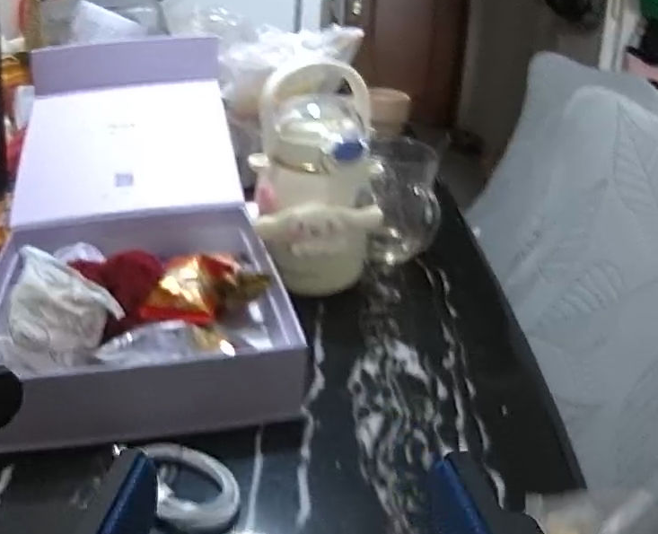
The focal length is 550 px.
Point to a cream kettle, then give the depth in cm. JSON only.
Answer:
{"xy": [320, 186], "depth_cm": 42.8}

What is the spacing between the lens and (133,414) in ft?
1.028

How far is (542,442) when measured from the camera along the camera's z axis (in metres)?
0.347

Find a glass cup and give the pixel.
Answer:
[406,204]

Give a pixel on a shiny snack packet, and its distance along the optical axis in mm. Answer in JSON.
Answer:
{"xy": [199, 284], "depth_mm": 364}

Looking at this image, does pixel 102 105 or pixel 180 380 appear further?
pixel 102 105

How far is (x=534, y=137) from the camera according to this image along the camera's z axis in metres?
0.982

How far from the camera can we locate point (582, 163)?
0.576 metres

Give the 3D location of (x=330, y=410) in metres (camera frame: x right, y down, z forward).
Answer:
(0.002, 0.096, 0.364)

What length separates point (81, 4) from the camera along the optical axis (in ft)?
2.262

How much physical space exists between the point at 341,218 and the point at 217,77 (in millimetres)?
317

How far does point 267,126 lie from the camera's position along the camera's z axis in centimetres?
42.8

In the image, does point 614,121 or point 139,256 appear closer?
point 139,256

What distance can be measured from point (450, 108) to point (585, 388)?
3.815 meters

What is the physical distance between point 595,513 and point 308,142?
32.2cm

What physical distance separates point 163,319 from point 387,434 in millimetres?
166

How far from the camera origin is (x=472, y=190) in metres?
3.021

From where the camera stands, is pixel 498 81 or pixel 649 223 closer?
pixel 649 223

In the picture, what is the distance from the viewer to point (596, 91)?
22.18 inches

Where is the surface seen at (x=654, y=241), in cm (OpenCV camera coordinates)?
(31.5, -3.0, 46.8)
